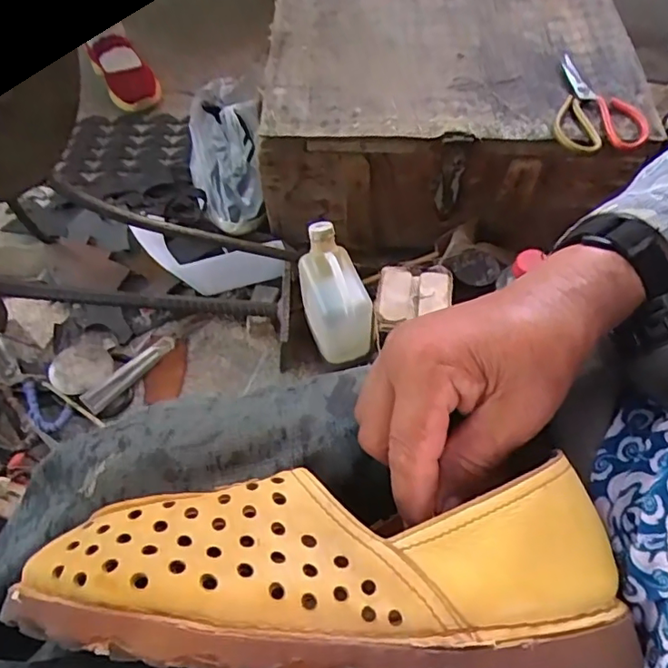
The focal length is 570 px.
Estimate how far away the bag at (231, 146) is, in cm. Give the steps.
Opposite edges: (225, 77), (231, 235)
Real size ~ 25.4 cm
Size in the image = sqrt((231 - 225)**2 + (235 - 77)**2) = 158 px
Distance = focal length * real size / size in the image = 570 * 25.4 / 158 = 91.6 cm
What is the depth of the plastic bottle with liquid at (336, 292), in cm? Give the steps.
Opposite edges: (308, 226), (358, 359)
Real size ~ 17.9 cm
Size in the image = sqrt((358 - 308)**2 + (359 - 226)**2) = 142 px
Distance = focal length * real size / size in the image = 570 * 17.9 / 142 = 71.9 cm
